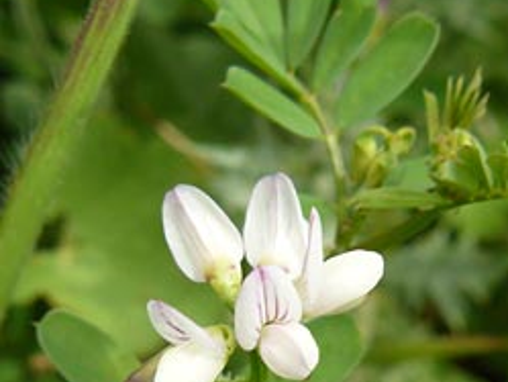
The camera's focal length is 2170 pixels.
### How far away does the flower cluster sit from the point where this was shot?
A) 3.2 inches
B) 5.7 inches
B)

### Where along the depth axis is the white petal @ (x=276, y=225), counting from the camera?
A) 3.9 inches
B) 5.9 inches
B)

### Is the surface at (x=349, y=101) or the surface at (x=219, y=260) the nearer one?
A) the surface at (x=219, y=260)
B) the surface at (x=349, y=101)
A)

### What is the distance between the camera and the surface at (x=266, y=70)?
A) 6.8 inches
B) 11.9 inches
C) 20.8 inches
A)

